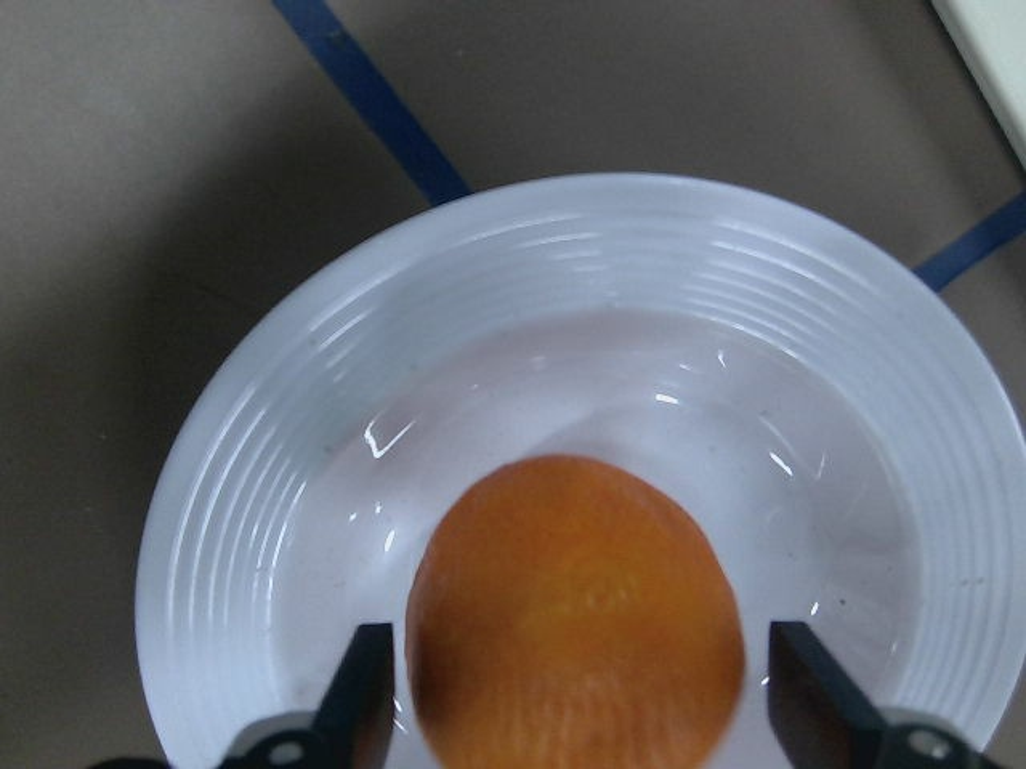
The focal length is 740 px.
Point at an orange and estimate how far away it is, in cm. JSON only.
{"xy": [574, 628], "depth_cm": 12.7}
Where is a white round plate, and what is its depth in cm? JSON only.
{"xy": [690, 332], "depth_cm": 17.7}
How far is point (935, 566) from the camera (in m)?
0.19
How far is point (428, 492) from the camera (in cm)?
19.6
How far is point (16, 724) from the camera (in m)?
0.22
